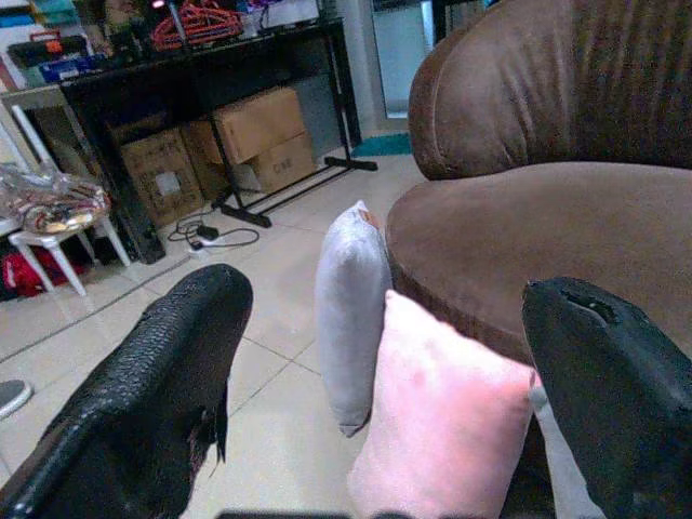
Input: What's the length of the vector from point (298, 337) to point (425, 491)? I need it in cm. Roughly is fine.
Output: It comes to 66 centimetres.
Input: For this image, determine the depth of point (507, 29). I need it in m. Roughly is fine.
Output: Depth: 0.85 metres.
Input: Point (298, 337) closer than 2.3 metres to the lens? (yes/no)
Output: yes
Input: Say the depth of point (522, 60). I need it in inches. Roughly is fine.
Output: I'd estimate 33 inches.
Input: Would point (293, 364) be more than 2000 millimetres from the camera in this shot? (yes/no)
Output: no
